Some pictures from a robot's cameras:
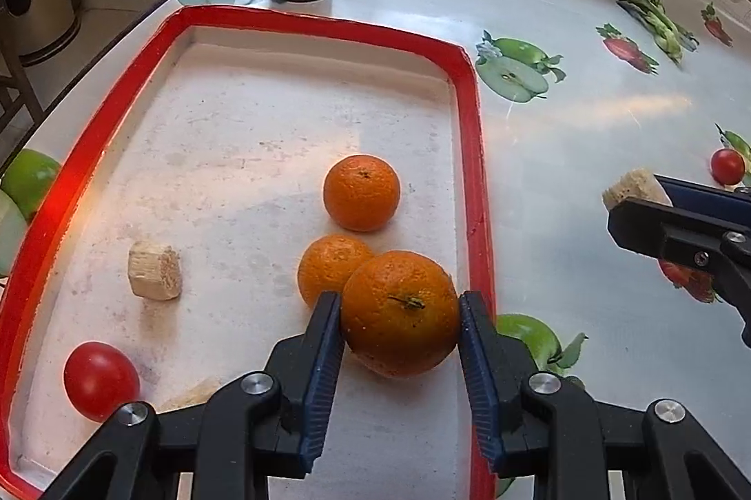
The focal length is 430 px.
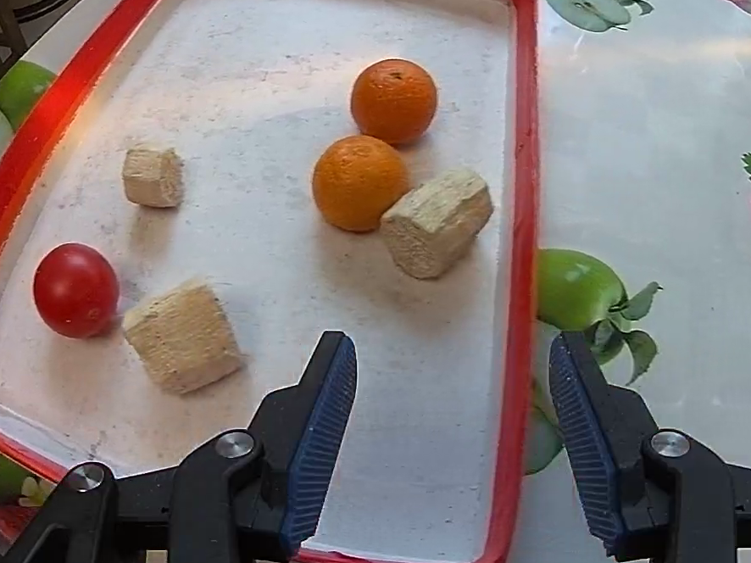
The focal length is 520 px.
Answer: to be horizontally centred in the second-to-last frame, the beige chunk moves right.
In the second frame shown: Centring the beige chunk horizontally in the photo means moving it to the right.
